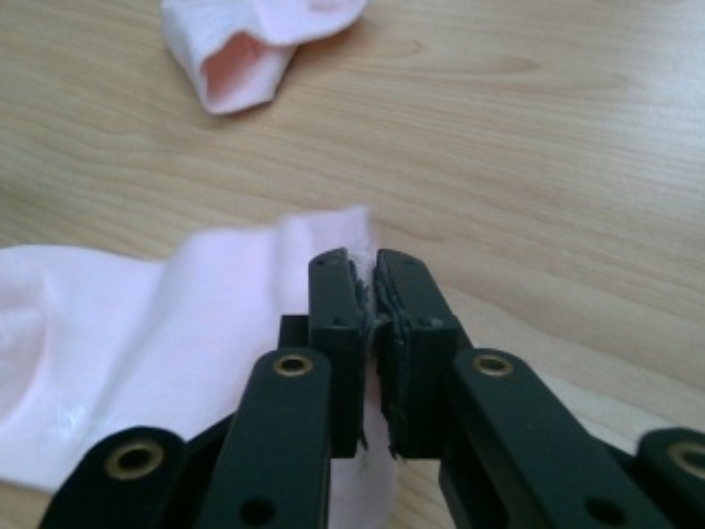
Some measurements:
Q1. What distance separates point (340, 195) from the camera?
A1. 181 mm

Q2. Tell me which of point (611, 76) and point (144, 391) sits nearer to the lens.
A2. point (144, 391)

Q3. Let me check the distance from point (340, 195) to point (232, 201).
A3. 43 mm

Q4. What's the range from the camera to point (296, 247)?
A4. 140 mm

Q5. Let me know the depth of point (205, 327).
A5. 129 mm

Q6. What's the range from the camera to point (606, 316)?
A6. 143 mm

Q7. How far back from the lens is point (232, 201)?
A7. 187 mm

